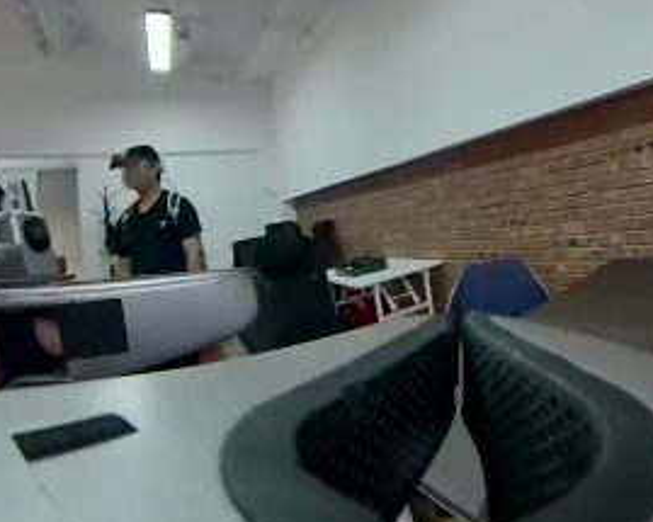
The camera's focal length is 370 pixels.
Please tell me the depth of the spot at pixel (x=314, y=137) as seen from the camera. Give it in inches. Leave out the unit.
147.4
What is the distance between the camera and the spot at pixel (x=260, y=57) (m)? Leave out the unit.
4.264
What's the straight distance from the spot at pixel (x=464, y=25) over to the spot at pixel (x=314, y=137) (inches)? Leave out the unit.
92.4
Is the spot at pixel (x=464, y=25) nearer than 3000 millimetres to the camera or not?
yes
